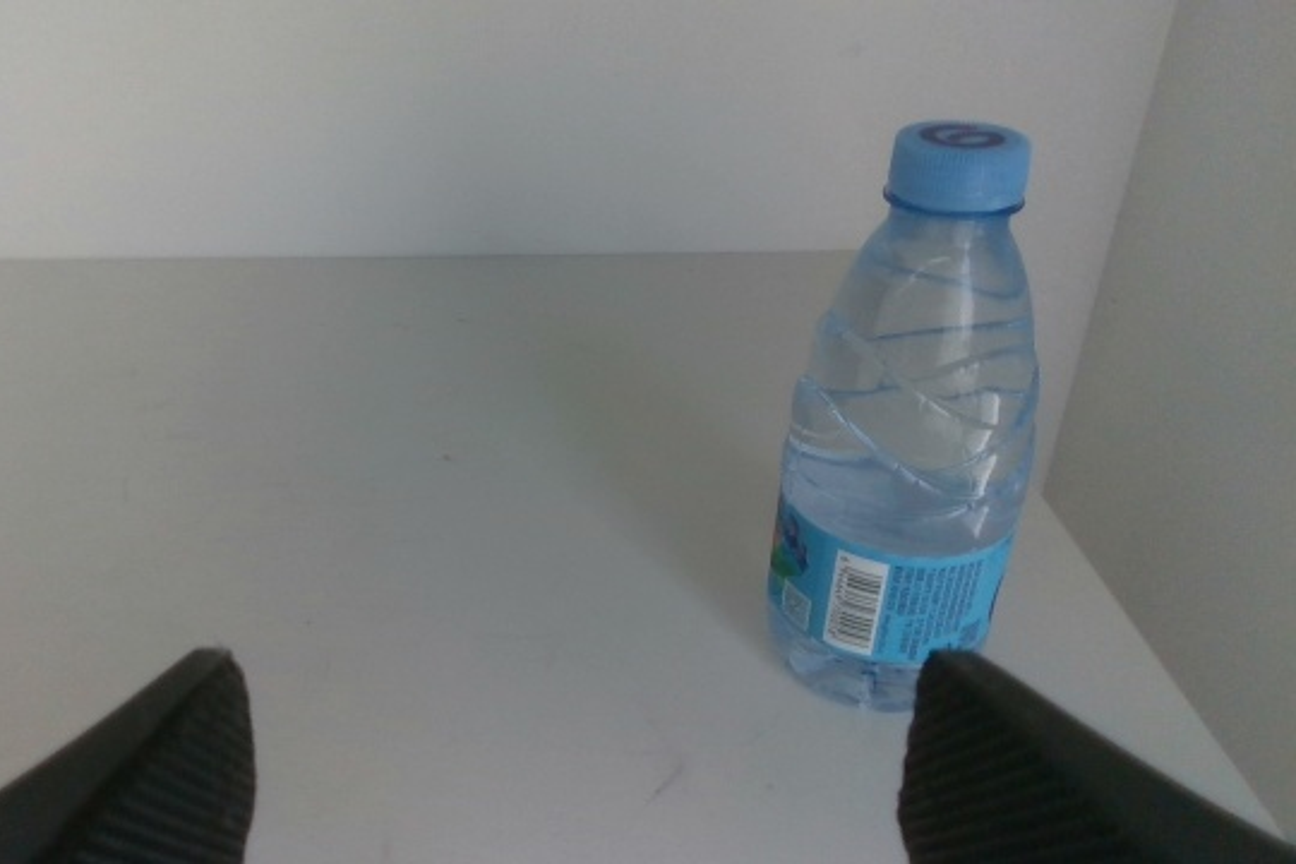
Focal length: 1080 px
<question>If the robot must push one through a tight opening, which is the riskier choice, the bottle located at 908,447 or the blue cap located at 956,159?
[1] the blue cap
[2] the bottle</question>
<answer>[2]</answer>
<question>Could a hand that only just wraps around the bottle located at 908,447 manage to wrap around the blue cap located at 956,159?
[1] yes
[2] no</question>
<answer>[1]</answer>
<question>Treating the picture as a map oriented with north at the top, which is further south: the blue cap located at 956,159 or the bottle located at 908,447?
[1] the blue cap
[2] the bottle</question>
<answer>[2]</answer>
